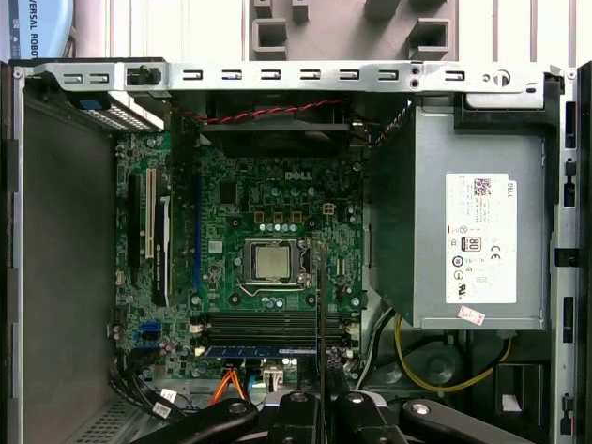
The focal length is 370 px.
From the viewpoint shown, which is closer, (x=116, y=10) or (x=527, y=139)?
(x=527, y=139)

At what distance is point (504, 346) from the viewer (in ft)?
0.94

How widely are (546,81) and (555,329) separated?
0.14 m

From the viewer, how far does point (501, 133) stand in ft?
0.72

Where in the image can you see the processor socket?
(271, 262)

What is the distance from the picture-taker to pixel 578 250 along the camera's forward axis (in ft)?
0.69

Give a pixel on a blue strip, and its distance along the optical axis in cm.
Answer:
(255, 351), 34.8 cm

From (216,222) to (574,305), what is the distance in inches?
11.34

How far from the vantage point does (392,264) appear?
27.8 centimetres

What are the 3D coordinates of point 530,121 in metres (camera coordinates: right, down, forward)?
(0.134, -0.058, 0.212)

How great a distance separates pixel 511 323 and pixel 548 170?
0.09 meters

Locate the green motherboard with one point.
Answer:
[251, 222]

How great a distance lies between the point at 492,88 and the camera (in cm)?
20.8

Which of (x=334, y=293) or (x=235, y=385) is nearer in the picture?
(x=235, y=385)

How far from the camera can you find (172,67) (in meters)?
0.21

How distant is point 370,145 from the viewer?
1.162ft

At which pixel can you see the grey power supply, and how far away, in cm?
(457, 240), 22.1 cm

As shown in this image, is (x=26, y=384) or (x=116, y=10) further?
(x=116, y=10)

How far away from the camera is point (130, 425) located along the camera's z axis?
31.4cm

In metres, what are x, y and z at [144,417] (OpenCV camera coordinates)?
(-0.136, 0.175, 0.328)

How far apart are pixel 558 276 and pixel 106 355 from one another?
37.3 centimetres
